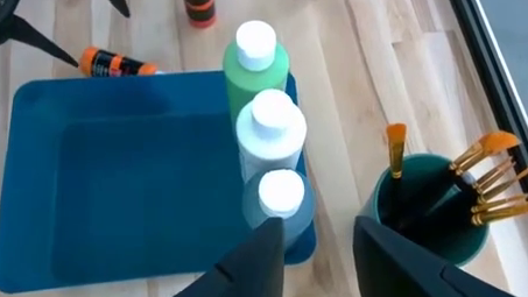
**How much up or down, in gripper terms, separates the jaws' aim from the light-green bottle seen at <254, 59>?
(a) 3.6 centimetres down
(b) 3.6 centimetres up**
b

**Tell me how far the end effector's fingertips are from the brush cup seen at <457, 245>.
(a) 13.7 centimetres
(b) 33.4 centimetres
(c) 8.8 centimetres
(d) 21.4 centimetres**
d

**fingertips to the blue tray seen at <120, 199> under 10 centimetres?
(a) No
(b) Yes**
a

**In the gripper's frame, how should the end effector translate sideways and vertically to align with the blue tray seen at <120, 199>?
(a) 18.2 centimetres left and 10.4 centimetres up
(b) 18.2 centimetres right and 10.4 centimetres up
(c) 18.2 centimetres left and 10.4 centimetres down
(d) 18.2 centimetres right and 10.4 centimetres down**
c

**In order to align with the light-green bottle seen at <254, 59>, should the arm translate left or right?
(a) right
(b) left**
b

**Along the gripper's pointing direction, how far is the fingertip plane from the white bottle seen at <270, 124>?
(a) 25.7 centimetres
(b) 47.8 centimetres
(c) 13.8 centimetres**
c

